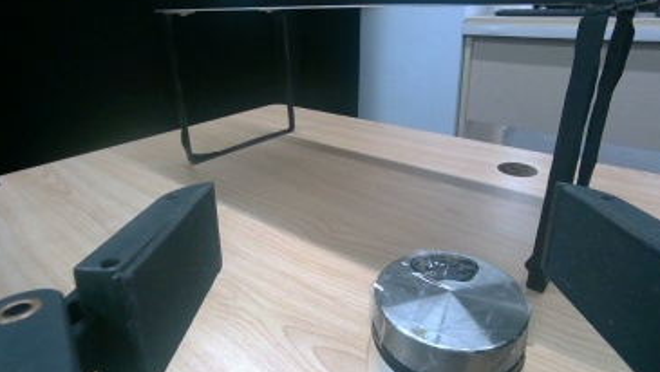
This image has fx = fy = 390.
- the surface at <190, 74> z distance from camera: 1047 mm.
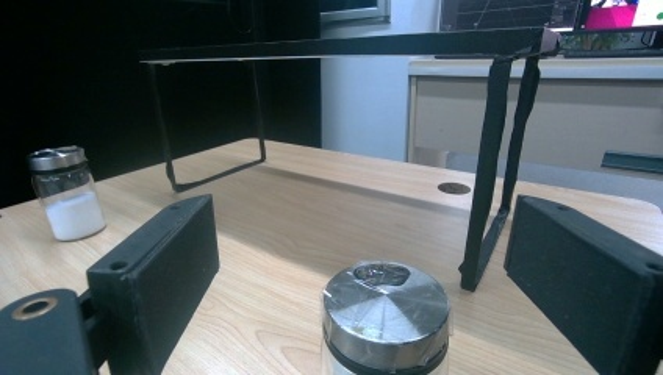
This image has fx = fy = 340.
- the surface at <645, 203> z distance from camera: 570 mm.
